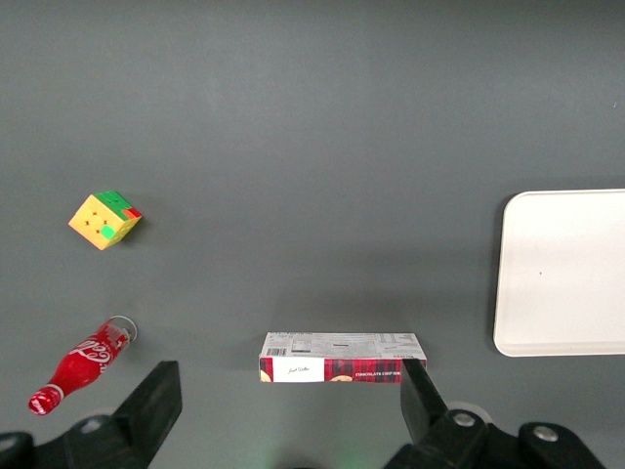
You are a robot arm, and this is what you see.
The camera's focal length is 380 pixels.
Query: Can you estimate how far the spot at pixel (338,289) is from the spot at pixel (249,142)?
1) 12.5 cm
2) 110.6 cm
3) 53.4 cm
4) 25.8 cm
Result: 4
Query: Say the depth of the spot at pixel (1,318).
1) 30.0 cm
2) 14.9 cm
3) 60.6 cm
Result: 3
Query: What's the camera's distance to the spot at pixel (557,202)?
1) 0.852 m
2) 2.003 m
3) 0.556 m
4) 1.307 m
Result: 3
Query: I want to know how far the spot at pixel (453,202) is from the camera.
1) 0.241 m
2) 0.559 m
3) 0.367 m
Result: 2
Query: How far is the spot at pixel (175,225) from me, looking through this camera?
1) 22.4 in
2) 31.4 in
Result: 1
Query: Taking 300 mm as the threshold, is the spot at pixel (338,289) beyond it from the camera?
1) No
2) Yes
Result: 2
